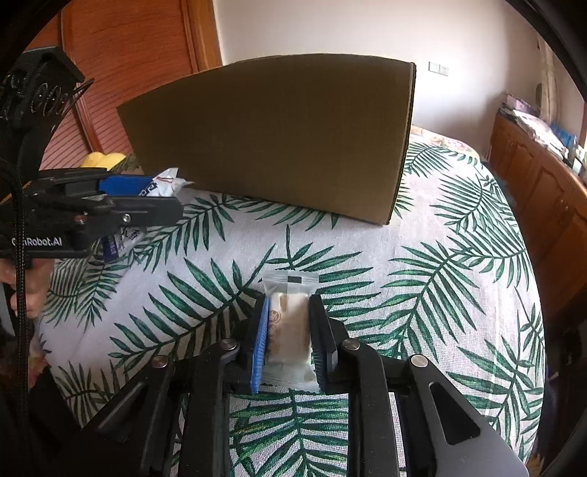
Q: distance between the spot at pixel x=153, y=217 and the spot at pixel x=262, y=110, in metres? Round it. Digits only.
0.10
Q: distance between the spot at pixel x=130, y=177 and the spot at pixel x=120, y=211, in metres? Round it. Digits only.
0.07
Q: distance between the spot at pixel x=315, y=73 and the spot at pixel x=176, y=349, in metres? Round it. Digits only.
0.18
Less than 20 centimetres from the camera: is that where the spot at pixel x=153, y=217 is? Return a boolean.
true
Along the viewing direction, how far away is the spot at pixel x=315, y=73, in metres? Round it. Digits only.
0.10
